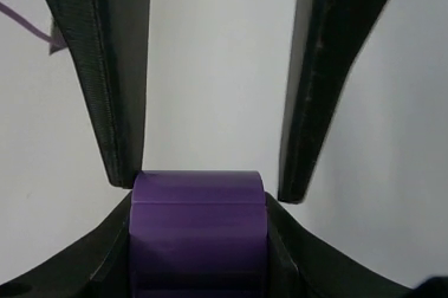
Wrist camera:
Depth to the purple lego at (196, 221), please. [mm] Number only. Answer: 109
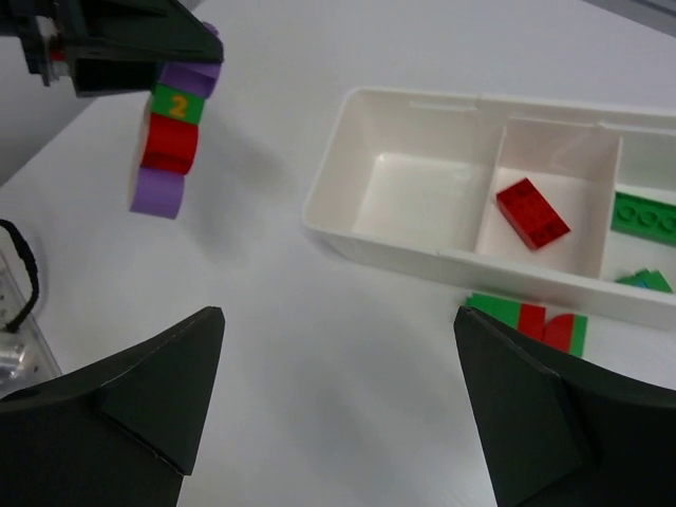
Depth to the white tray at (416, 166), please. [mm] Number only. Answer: 431
